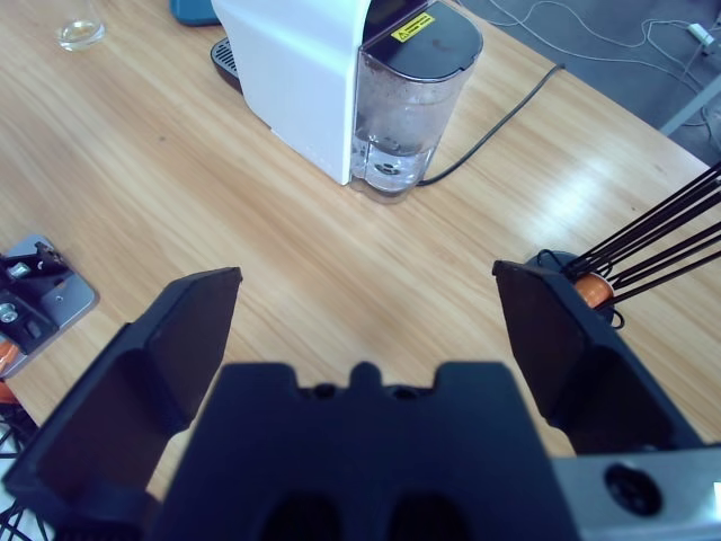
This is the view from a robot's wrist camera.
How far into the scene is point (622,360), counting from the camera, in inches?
Estimated at 2.6in.
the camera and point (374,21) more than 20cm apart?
yes
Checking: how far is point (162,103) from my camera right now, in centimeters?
Estimated at 42.8cm.
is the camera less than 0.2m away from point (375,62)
no
